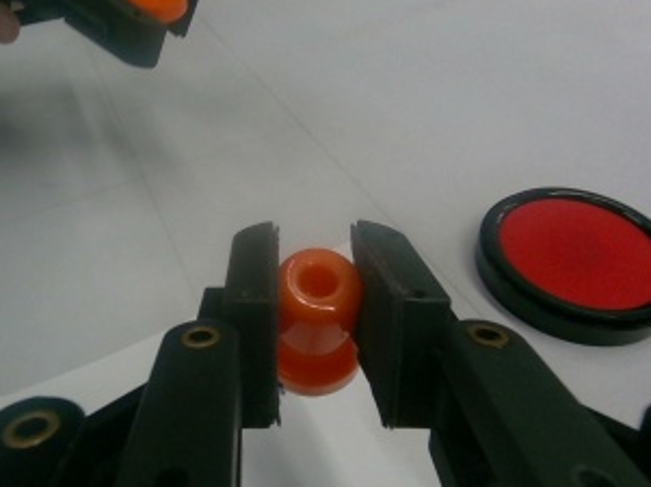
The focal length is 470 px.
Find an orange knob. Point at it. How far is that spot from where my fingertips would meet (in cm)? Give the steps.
Where the fingertips would meet: at (311, 262), depth ≈ 11.2 cm
Orange knob: at (316, 278), depth ≈ 8.5 cm
Forward = object depth - fingertip depth = 8.5 - 11.2 = -2.7 cm
Right of the fingertips ≈ -0.1 cm
Down from the fingertips ≈ 0.1 cm
Straight-line distance = sqrt(forward^2 + right^2 + down^2) = sqrt((-2.7)^2 + (-0.1)^2 + 0.1^2) = 2.7 cm
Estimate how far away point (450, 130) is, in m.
0.25
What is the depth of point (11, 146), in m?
0.28
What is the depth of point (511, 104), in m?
0.26
